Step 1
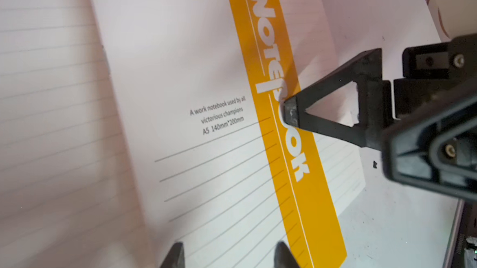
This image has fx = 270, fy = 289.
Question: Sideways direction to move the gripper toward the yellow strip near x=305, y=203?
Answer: Right

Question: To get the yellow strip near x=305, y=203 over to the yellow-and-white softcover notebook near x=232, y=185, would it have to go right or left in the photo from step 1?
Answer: Left

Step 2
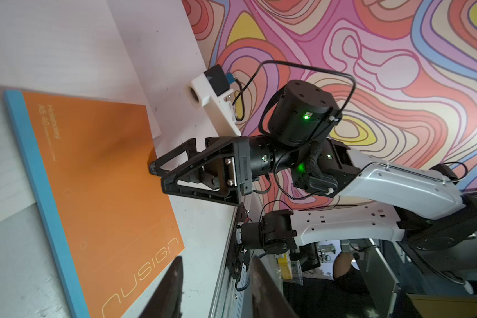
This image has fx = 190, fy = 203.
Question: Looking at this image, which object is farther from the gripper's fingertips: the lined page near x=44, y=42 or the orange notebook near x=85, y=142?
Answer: The lined page

